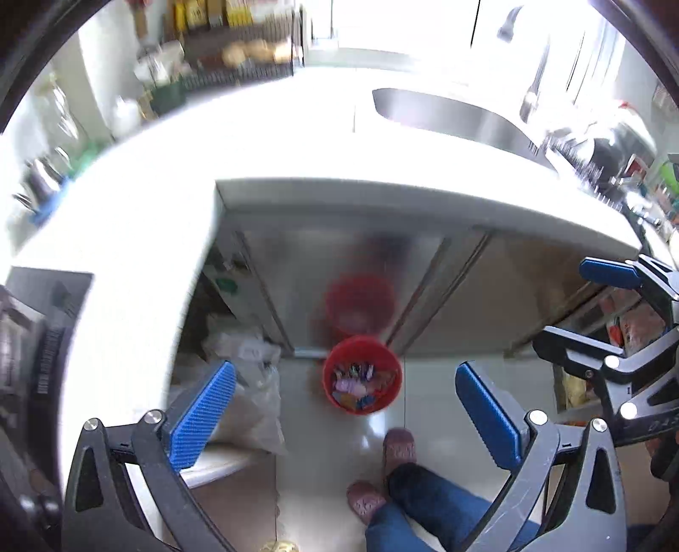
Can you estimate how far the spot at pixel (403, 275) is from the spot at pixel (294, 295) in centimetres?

Estimated: 21.3 centimetres.

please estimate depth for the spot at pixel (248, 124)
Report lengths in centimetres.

Around 31.7 centimetres.

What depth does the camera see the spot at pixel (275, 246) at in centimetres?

Depth: 36.2 centimetres.

